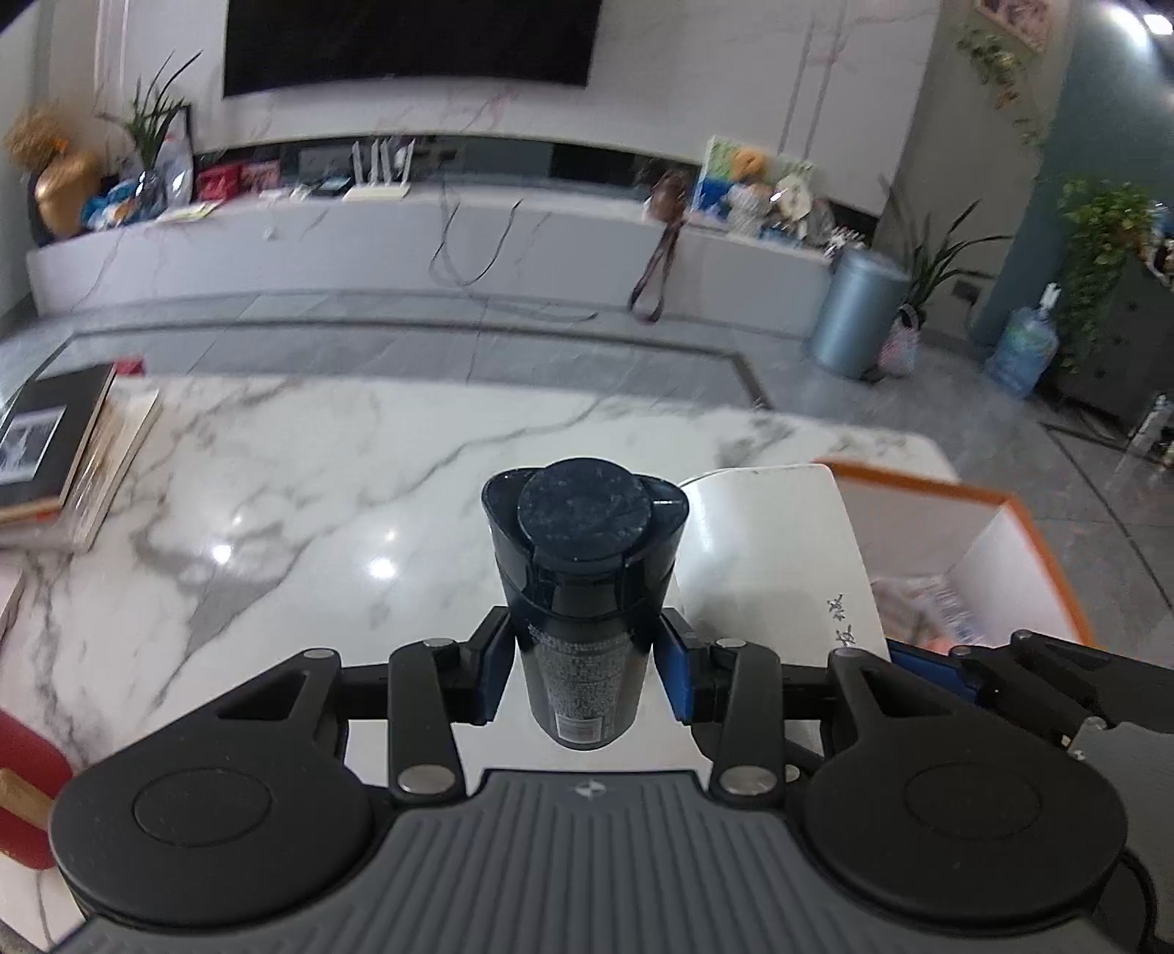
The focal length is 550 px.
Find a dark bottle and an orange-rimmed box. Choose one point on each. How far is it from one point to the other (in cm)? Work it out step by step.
Dark bottle: pixel (585, 534), depth ≈ 9.9 cm
Orange-rimmed box: pixel (980, 538), depth ≈ 38.7 cm
Gap across the image ≈ 34.3 cm
Depth gap = 38.7 − 9.9 = 28.8 cm
Distance = √(gap across the image² + depth gap²) = √(34.3² + 28.8²) = 44.8 cm
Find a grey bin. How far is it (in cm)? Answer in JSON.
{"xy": [870, 286], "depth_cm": 140.7}
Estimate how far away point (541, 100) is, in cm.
138.5
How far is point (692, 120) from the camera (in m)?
1.451
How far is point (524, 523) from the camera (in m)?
0.101
